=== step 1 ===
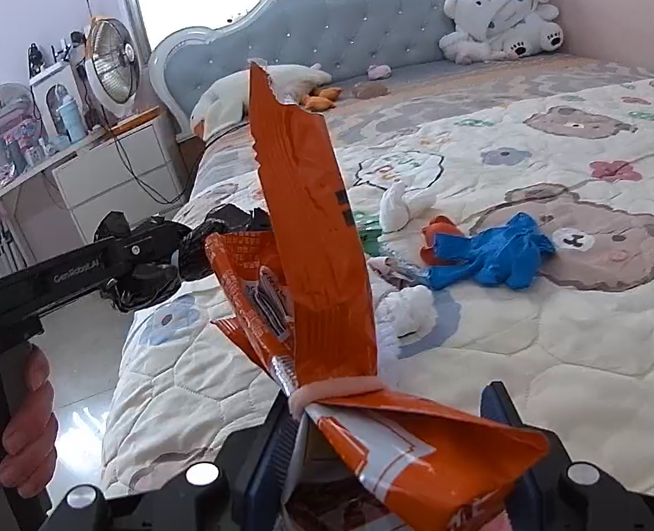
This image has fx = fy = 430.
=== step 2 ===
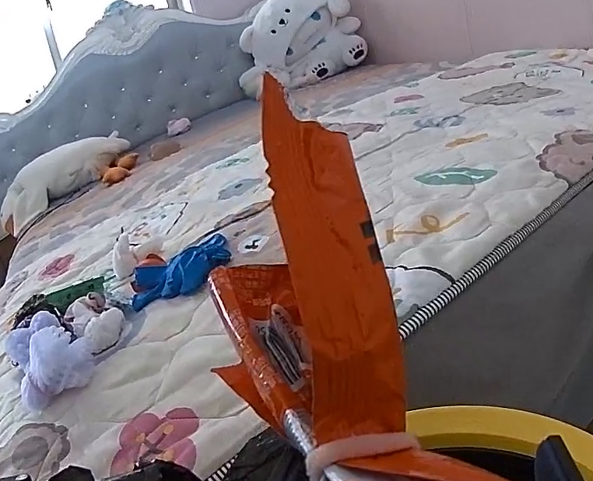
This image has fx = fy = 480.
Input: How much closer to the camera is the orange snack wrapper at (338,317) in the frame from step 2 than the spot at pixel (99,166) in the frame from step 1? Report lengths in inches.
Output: 66.5 inches.
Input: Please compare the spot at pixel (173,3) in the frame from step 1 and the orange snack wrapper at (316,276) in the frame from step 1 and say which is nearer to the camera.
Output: The orange snack wrapper at (316,276) in the frame from step 1.
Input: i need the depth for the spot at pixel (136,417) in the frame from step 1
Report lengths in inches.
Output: 12.9 inches.
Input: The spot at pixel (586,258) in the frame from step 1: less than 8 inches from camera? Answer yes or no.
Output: No.
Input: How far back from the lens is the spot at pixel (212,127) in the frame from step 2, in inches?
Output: 79.4 inches.
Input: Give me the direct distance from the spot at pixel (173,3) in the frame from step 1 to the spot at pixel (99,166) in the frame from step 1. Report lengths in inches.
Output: 40.5 inches.
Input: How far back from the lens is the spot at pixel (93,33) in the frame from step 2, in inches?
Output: 84.7 inches.
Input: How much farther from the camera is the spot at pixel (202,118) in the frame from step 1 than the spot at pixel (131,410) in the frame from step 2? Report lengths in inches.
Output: 55.0 inches.
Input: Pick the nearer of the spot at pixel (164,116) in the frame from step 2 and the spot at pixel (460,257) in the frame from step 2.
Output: The spot at pixel (460,257) in the frame from step 2.
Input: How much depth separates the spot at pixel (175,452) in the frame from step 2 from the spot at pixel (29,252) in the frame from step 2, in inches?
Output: 35.9 inches.
